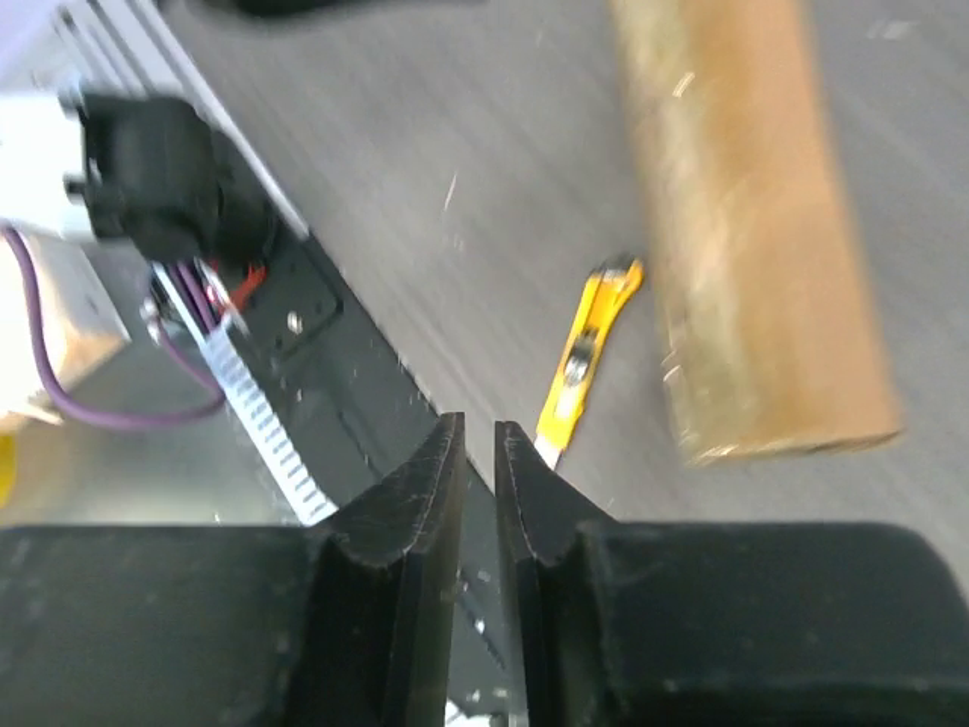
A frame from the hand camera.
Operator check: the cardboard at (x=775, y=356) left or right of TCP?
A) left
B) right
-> B
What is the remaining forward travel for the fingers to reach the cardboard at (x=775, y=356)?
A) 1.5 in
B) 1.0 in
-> A
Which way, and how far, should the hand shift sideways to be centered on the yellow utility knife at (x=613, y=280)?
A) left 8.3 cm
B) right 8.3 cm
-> B
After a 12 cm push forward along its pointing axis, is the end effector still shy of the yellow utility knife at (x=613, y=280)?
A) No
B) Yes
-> B
